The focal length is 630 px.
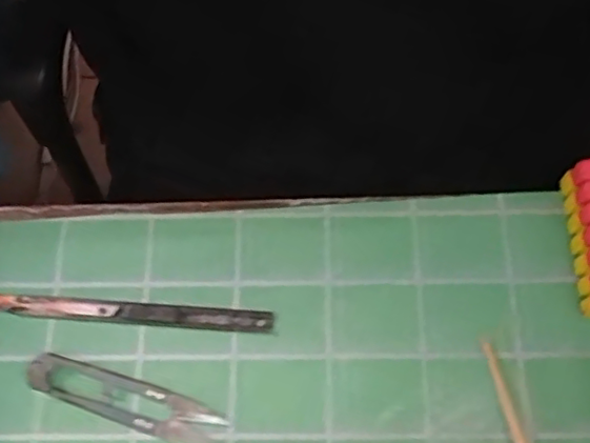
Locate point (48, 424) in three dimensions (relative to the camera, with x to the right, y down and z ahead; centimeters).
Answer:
(-12.1, 10.0, 31.1)

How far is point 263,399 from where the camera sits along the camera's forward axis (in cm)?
31.4

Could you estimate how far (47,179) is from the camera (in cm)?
104.1

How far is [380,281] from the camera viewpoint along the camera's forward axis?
33.5cm

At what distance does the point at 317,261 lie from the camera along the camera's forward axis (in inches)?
13.31

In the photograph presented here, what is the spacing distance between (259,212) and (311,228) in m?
0.03

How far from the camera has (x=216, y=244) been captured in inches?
13.53

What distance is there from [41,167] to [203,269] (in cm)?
82.7

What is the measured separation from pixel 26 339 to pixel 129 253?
0.07 meters

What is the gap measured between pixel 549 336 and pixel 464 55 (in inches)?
7.30

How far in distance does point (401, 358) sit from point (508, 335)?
0.06 meters

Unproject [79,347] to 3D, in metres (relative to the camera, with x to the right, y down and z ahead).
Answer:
(-0.111, 0.065, 0.326)

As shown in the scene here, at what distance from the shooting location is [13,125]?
99.4 cm

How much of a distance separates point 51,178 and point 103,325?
783 millimetres

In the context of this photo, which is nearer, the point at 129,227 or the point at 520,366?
the point at 520,366

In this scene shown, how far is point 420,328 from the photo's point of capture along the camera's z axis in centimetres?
32.4

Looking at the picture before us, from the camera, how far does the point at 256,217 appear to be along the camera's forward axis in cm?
34.8

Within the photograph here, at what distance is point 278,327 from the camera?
327 millimetres

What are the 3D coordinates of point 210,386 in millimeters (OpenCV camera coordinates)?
(-42, 83, 316)
